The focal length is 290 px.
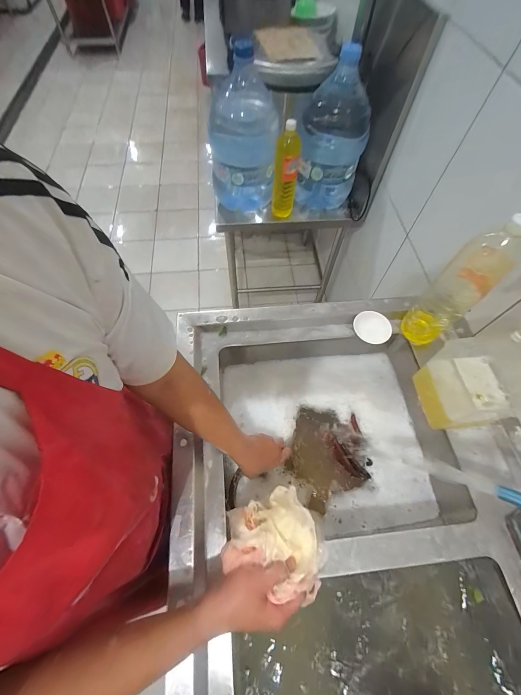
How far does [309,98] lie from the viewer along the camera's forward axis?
3.108 feet

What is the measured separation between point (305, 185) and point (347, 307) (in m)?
0.668

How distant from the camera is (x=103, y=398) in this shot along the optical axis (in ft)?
0.864

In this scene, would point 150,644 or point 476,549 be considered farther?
point 476,549

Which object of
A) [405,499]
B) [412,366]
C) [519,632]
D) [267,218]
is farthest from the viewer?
[267,218]

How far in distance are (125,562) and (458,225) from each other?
1.158 metres

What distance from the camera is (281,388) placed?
2.475 ft

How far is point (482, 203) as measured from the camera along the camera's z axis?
2.715 ft

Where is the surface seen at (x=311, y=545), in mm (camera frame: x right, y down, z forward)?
(75, 290, 421)

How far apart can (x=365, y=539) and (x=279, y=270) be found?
1.643m

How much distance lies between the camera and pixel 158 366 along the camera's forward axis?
1.292 ft

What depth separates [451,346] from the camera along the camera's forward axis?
1.897ft

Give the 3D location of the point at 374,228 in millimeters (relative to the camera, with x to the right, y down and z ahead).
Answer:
(523, -543, 1343)

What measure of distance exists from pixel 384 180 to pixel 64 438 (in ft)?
4.402

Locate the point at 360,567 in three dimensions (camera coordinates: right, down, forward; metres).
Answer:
(0.166, 0.366, 0.479)

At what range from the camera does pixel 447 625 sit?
517 millimetres

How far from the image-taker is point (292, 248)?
2.004 m

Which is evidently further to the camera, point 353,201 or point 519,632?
point 353,201

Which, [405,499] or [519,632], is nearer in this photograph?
[519,632]

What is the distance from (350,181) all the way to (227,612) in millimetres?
1346

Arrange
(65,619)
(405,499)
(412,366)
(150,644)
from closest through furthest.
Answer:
(65,619) < (150,644) < (405,499) < (412,366)

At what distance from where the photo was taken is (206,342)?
0.684 meters

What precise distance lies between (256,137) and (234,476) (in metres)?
1.021
